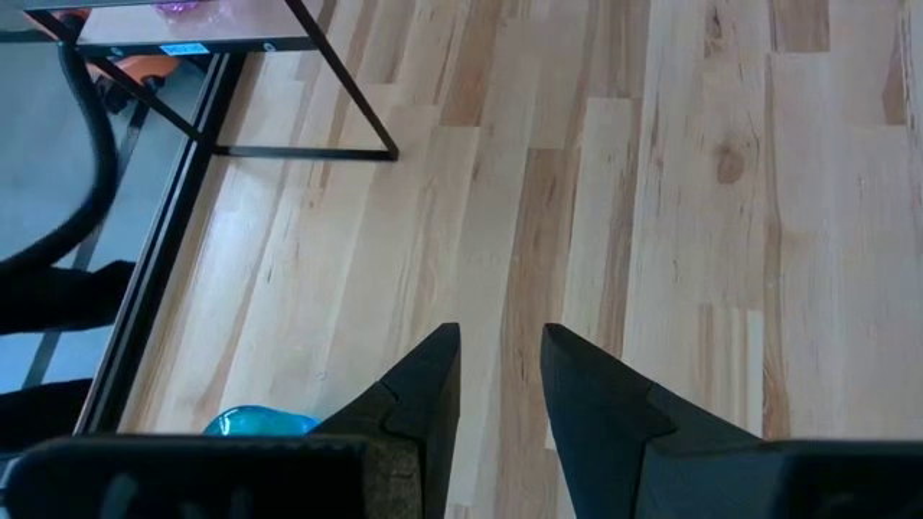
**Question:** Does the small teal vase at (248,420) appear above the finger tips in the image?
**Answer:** No.

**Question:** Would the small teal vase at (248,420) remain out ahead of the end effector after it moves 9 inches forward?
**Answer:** no

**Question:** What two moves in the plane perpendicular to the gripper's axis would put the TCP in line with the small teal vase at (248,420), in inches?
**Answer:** Move the gripper 5.7 inches left and 5.3 inches down.

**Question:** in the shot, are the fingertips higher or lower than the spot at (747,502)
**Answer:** The fingertips are higher in the shot.

